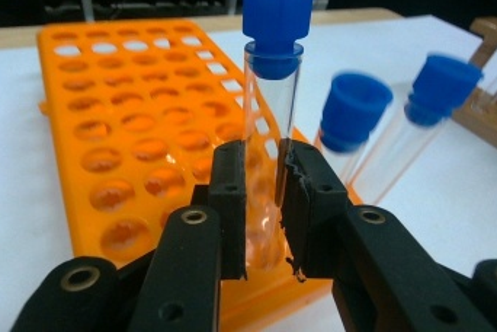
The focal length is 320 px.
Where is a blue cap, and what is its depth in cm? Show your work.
Position in the image: (448, 77)
Edge pixels: (416, 78), (460, 103)
Size in pixels = √((460 - 416)² + (103 - 78)²) = 51 px
Physical size ≈ 1.5 cm
Depth = focal length × physical size / size in pixels = 320 × 1.5 / 51 = 9.4 cm
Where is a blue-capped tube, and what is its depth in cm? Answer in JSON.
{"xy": [278, 5], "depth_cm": 5.8}
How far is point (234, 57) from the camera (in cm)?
34.5
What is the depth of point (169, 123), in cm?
17.4
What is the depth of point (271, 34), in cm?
6.2
